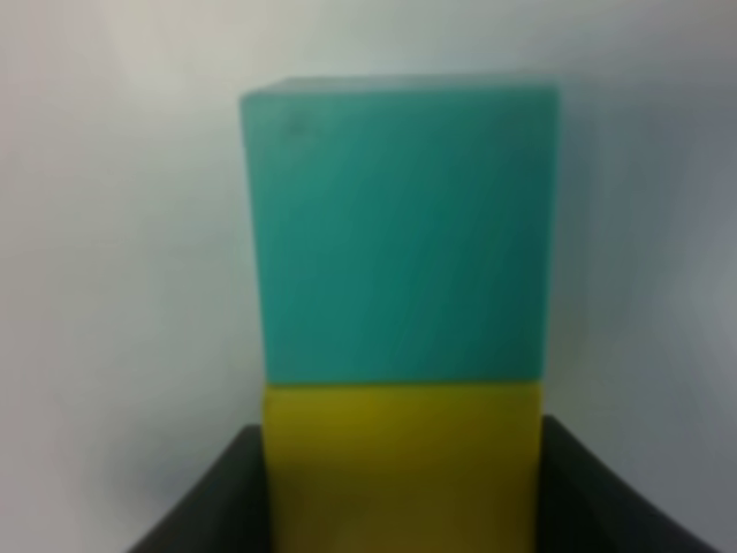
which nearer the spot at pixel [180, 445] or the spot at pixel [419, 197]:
spot at pixel [419, 197]
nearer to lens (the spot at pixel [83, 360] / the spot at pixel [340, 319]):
spot at pixel [340, 319]
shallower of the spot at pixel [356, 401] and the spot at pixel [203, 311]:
spot at pixel [356, 401]
